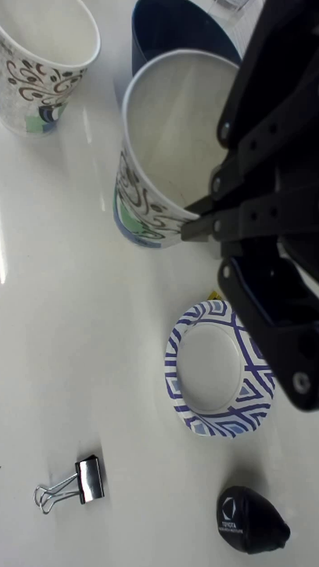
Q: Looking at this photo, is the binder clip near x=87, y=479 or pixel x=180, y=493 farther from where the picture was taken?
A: pixel x=180, y=493
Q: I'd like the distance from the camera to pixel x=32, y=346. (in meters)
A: 0.303 metres
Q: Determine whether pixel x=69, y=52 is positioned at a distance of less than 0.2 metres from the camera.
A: no
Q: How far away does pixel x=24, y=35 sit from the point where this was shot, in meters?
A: 0.308 metres
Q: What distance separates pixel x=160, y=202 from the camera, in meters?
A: 0.151 metres
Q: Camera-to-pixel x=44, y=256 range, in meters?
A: 0.326 metres
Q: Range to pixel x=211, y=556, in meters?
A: 0.339 metres
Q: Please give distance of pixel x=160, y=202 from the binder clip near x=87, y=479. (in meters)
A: 0.259 metres
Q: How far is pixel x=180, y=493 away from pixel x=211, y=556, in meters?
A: 0.073 metres
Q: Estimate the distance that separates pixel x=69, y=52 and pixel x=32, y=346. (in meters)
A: 0.276 metres
